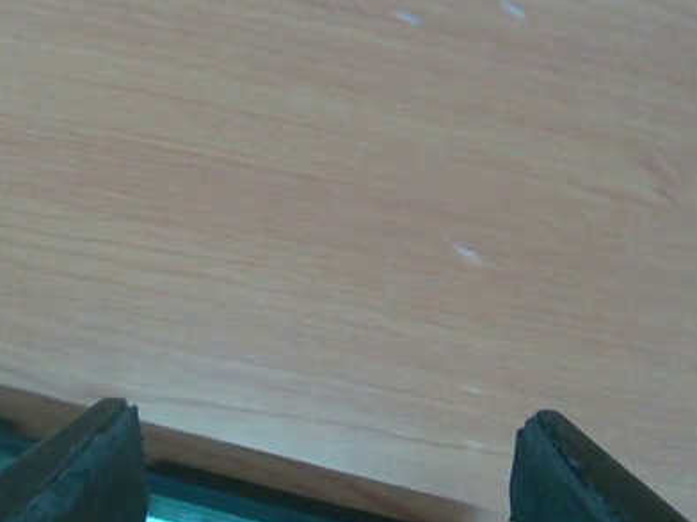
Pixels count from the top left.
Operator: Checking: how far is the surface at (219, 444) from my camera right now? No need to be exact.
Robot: ~26 cm
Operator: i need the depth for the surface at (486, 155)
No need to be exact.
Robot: ~24 cm
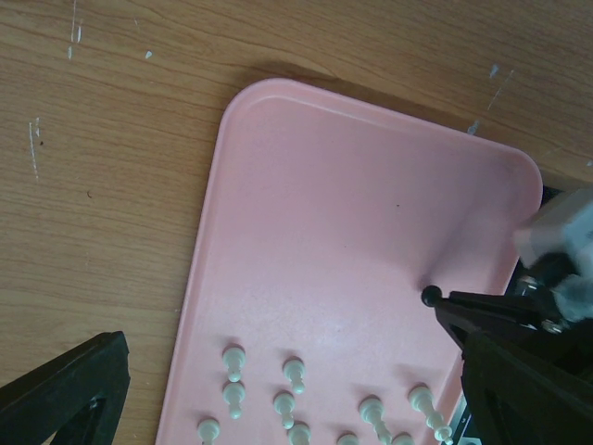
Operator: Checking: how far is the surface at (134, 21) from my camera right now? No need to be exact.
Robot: ~19 cm
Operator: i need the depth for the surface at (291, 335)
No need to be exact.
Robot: ~26 cm
